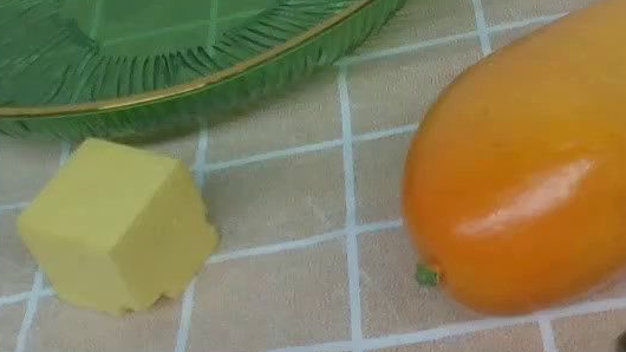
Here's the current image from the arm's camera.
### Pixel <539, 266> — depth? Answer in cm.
23.9 cm.

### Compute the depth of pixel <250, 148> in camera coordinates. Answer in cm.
34.2 cm.

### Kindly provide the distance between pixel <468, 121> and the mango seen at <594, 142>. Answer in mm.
31 mm.

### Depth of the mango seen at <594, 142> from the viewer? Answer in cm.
24.0 cm.

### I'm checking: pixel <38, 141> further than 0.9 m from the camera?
No.

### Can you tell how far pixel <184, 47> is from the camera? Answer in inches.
15.3 in.

